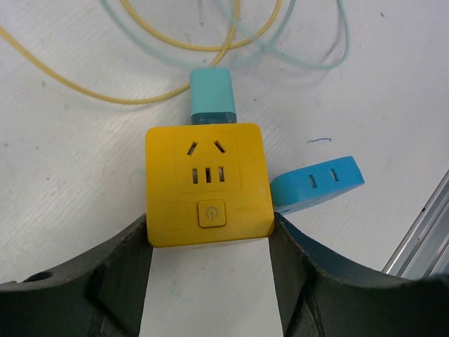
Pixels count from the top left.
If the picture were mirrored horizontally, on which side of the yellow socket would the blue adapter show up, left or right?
left

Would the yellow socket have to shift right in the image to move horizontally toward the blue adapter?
yes

